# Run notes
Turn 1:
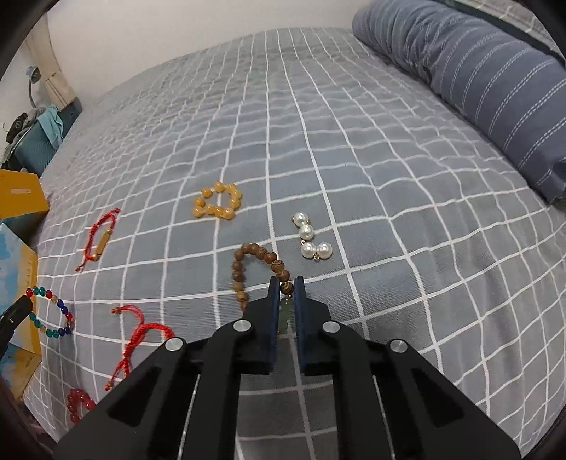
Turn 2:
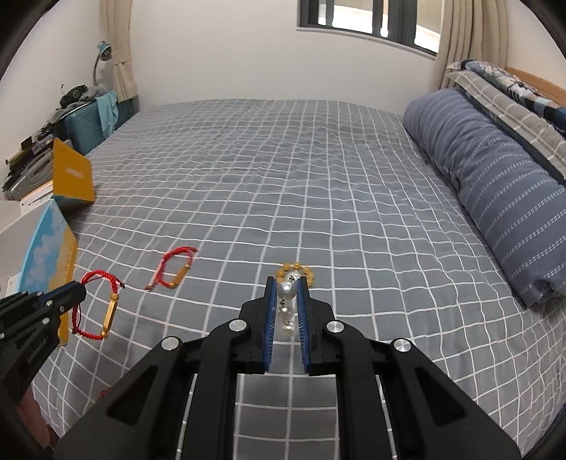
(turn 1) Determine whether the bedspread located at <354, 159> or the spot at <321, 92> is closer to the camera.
Checking the bedspread located at <354, 159> against the spot at <321, 92>, the one with less depth is the bedspread located at <354, 159>.
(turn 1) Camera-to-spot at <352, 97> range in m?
Relative to the camera, the spot at <352, 97> sits at a depth of 0.323 meters.
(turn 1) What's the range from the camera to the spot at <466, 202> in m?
The camera is separated from the spot at <466, 202> by 0.162 meters.
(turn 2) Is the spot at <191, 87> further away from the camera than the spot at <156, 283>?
yes
